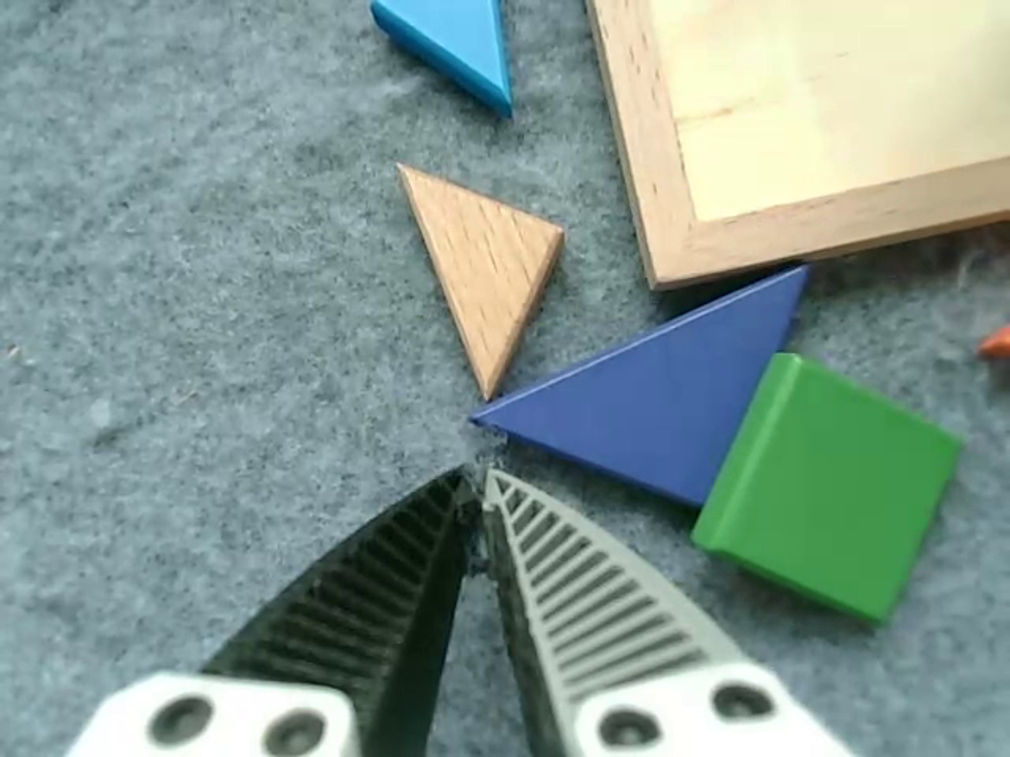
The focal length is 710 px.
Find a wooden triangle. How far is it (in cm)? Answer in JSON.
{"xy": [485, 267], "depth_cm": 13.2}
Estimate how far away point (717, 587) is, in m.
0.13
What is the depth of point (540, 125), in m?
0.14
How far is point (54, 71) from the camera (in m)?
0.15
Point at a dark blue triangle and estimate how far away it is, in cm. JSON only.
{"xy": [663, 395], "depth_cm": 12.6}
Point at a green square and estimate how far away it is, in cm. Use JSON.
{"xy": [824, 483], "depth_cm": 11.8}
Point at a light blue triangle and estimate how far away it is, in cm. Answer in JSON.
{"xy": [450, 40], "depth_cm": 13.6}
